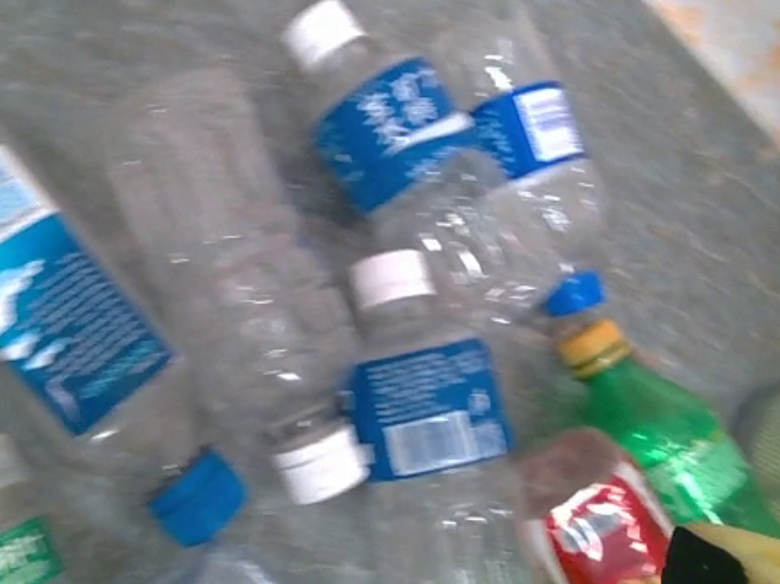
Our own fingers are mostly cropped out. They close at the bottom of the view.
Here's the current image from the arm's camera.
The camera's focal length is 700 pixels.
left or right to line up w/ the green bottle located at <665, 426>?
right
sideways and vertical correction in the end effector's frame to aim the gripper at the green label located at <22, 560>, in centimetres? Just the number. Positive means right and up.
-8.7, -8.4
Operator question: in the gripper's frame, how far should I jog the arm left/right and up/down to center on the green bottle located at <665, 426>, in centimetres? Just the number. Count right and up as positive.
16.1, -12.0
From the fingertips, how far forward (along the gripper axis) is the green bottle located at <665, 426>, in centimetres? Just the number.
20.0
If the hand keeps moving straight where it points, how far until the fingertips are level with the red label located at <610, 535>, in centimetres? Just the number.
14.5
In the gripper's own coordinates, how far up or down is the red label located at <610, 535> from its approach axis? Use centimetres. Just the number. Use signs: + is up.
-13.4
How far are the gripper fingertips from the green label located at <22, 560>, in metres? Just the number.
0.145
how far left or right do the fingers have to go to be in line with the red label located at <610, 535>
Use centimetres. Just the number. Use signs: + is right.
11.7
